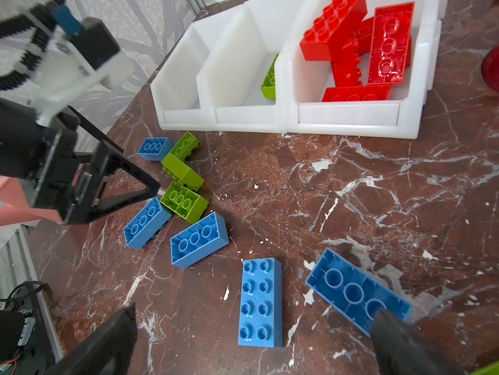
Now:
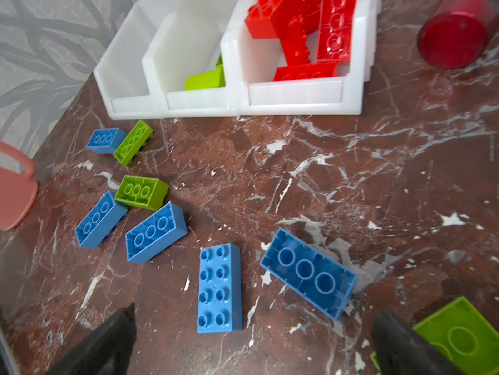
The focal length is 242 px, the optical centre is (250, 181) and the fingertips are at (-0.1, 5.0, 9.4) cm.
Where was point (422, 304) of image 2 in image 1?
[487, 347]
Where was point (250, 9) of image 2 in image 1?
[306, 33]
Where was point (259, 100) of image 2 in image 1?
[308, 119]
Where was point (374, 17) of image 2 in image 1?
[437, 43]
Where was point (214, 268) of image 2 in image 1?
[257, 281]
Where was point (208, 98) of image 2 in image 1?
[256, 115]
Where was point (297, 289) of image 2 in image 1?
[344, 313]
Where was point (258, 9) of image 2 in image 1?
[314, 33]
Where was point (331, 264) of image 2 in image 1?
[383, 291]
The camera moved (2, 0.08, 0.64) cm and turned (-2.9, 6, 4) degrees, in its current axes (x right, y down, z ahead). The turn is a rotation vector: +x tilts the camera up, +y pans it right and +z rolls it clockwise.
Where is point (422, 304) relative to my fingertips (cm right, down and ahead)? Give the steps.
In image 1: (487, 347)
Lens distortion: small
Without the rotation = (487, 347) rotated by (2.9, -6, -4) degrees = (445, 302)
Disparity in x = 445 - 422 = 23 px
Pixels from centre = 445 - 250 = 195 px
Depth = (focal length * move right - pixels from centre * move ahead) / disparity = (242 * 2 - 195 * 0.64) / 23 = (484 - 124.8) / 23 = 359.2 / 23 = 15.6 cm
Right of the camera: about 11.2 cm
Down from the camera: about 7.4 cm
Offset = (right, down, depth) - fingertips = (11.2, 7.4, 15.6) - (-0.1, 5.0, 9.4) = (11.3, 2.4, 6.2) cm
Would the fingertips close on that exact spot? no
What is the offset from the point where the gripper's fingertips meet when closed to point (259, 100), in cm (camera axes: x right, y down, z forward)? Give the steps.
In image 1: (308, 119)
Lens distortion: small
Without the rotation = (308, 119) rotated by (2.9, -6, -4) degrees = (278, 104)
Disparity in x = 278 - 259 = 19 px
Pixels from centre = 278 - 250 = 28 px
Depth = (focal length * move right - pixels from centre * move ahead) / disparity = (242 * 2 - 28 * 0.64) / 19 = (484 - 17.92) / 19 = 466.08 / 19 = 24.5 cm
Right of the camera: about 0.9 cm
Down from the camera: about -7.7 cm
Offset = (right, down, depth) - fingertips = (0.9, -7.7, 24.5) - (-0.1, 5.0, 9.4) = (1.0, -12.7, 15.1) cm
Would the fingertips close on that exact spot? no
